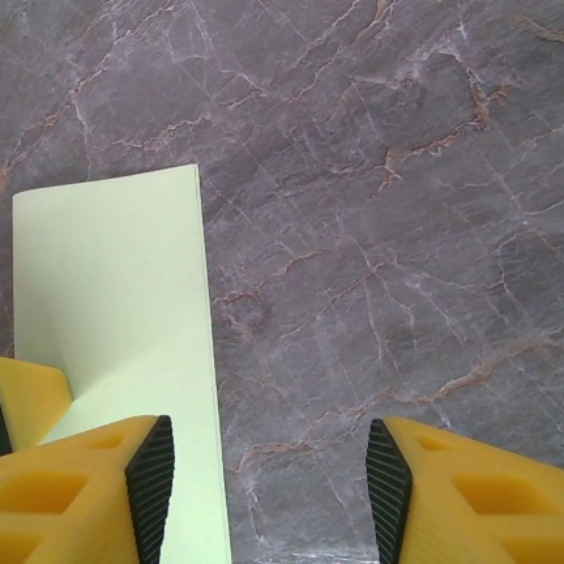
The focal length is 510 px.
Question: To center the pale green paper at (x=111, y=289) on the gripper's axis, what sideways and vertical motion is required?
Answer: 6.6cm to the left; 3.6cm down

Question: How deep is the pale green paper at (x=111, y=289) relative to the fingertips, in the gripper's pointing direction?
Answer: 11.4cm

